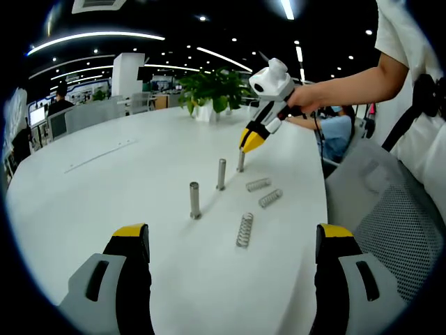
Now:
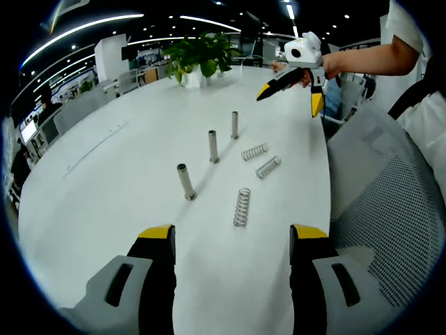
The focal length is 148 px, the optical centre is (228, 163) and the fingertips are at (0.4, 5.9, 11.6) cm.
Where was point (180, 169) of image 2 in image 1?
[192, 187]
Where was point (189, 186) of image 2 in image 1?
[197, 205]
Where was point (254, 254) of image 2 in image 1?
[254, 273]
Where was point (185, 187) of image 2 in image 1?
[193, 205]
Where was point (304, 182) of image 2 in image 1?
[303, 213]
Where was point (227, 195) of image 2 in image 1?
[231, 218]
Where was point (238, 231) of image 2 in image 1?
[240, 251]
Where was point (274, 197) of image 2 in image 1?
[274, 224]
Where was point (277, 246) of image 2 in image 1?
[276, 267]
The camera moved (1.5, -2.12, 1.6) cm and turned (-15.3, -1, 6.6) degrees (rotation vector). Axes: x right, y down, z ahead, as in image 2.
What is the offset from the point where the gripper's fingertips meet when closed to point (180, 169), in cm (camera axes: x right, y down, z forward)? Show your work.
In image 1: (192, 187)
Lens distortion: small
Without the rotation = (192, 187) rotated by (15.3, 1, -6.6) degrees = (196, 151)
Disparity in y = 151 - 169 = -18 px
Pixels from centre = 151 - 163 = -12 px
Depth = (focal length * move down - pixels from centre * move ahead) / disparity = (148 * (-2.12) - (-12) * 1.6) / (-18) = (-313.76 - (-19.2)) / (-18) = -294.56 / (-18) = 16.4 cm
Right of the camera ~ -5.5 cm
Down from the camera ~ 0.8 cm
Offset = (right, down, depth) - fingertips = (-5.5, 0.8, 16.4) - (0.4, 5.9, 11.6) = (-5.9, -5.1, 4.8) cm
Would closing now pinch that exact spot? no
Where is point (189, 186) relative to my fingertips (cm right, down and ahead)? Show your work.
In image 1: (197, 205)
Lens distortion: too large to triangulate
Depth by eye ~ 18.3 cm
Right of the camera ~ -5.0 cm
Down from the camera ~ 3.0 cm
Offset = (right, down, depth) - fingertips = (-5.0, 3.0, 18.3) - (0.4, 5.9, 11.6) = (-5.4, -2.9, 6.7) cm
Would closing now pinch that exact spot? no
